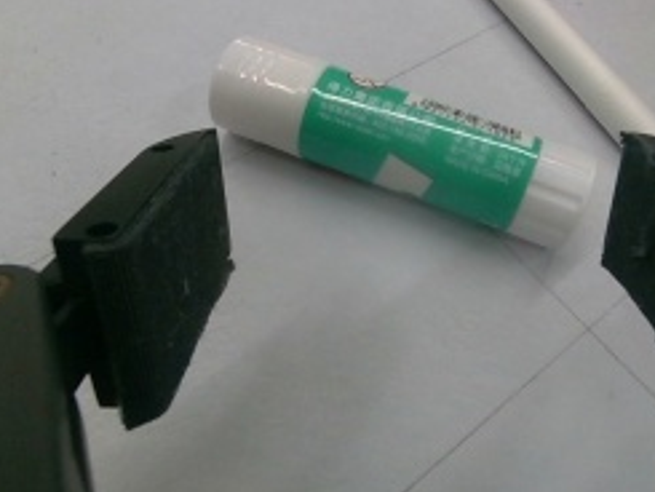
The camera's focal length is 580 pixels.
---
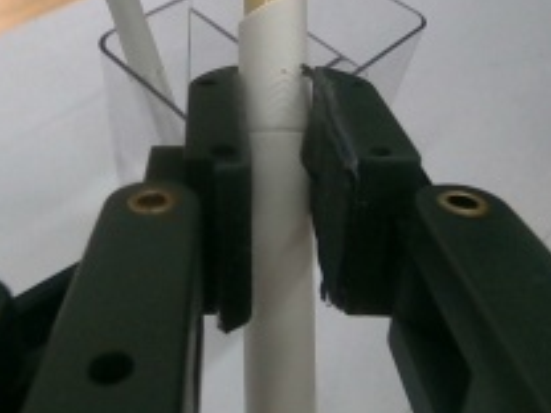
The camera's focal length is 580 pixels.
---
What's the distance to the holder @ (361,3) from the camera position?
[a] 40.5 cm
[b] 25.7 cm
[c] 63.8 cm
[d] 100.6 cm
[b] 25.7 cm

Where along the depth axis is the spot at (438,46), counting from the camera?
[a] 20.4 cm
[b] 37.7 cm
[b] 37.7 cm

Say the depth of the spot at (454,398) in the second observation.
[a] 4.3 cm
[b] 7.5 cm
[b] 7.5 cm

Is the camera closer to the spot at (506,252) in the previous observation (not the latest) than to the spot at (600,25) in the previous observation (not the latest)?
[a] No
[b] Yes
[b] Yes

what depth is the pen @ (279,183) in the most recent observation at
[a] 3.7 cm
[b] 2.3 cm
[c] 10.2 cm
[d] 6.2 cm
[c] 10.2 cm

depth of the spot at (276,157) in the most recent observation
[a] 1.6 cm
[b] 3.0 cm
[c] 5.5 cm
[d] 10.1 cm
[d] 10.1 cm

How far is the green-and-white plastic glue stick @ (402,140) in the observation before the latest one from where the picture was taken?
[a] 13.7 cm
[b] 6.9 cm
[a] 13.7 cm

